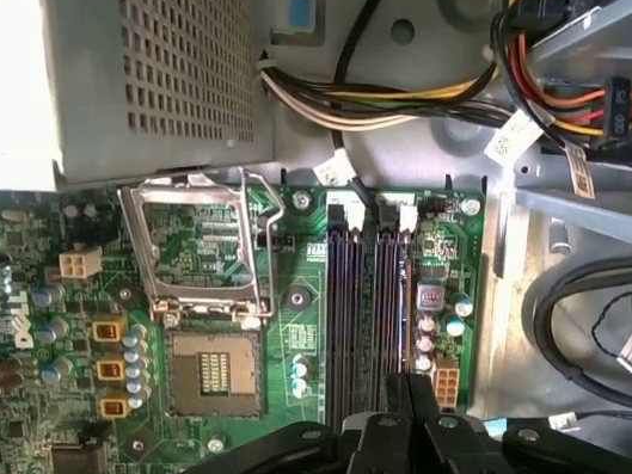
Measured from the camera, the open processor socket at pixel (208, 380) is 214 mm away.
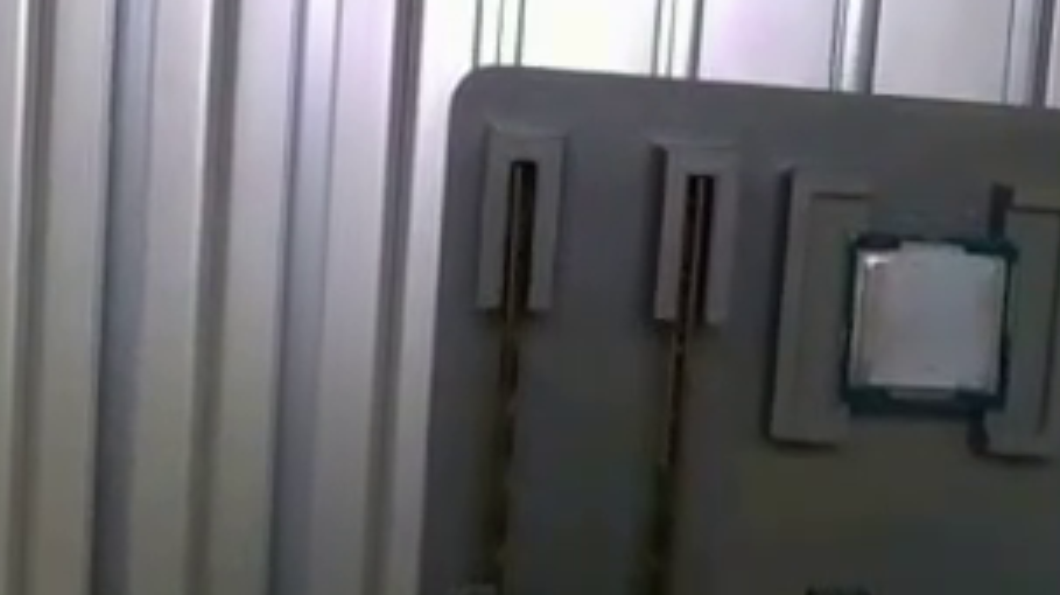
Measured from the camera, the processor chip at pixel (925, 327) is 291 mm away.
